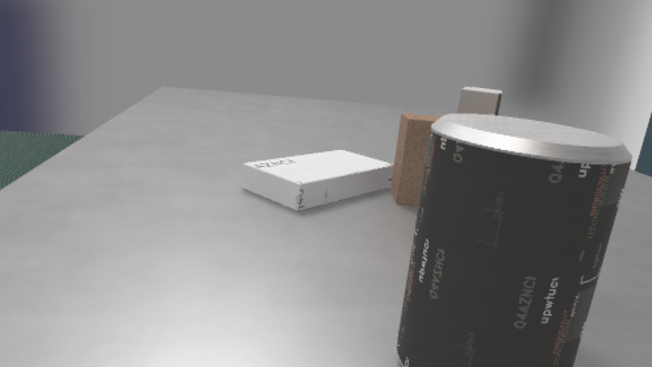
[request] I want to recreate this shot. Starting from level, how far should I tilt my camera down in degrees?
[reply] roughly 16°
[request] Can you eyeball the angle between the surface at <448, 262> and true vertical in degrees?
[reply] roughly 0°
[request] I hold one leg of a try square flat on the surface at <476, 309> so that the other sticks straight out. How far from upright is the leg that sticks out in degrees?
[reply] roughly 90°
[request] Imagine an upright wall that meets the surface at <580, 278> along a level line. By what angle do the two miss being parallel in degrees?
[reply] roughly 0°
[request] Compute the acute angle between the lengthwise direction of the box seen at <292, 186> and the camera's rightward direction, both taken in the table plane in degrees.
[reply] roughly 47°
